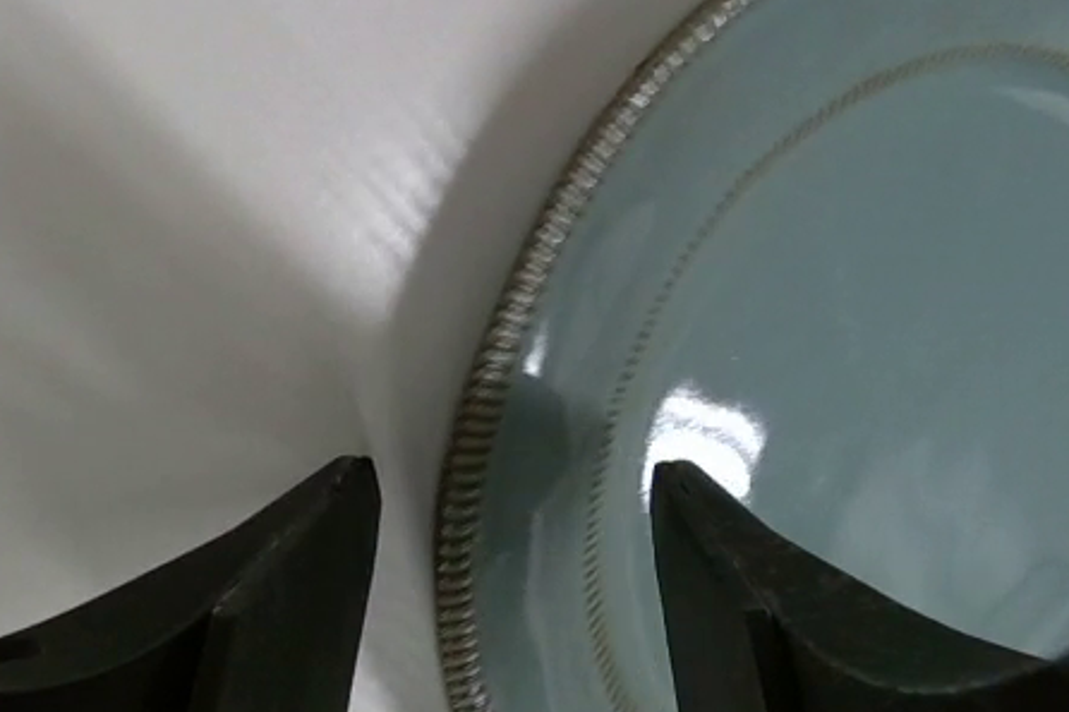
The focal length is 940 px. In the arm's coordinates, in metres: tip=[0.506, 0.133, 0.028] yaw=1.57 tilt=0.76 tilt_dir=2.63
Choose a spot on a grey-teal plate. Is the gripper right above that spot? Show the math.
Grey-teal plate: pixel (900, 312)
Where the gripper would land: (495, 463)
Error right in the image ≈ 0.087 m
Error up in the image ≈ 0.018 m
Image right, in the arm's axes = (cos(yaw), sin(yaw)) = (cos(1.57), sin(1.57)) = (0.001, 1.000)
Image up, in the arm's axes = (-sin(yaw), cos(yaw)) = (-1.000, 0.001)
Move = error right * image right + error up * image up = 0.087 * (0.001, 1.000) + 0.018 * (-1.000, 0.001) = (-0.018, 0.087) m
New position = tip + move = (0.506, 0.133) + (-0.018, 0.087) = (0.488, 0.220) m
Distance to move = sqrt((-0.018)^2 + 0.087^2) = 0.089 m
Lined up (within 0.02 m)? 0.089 >= 0.02, so no
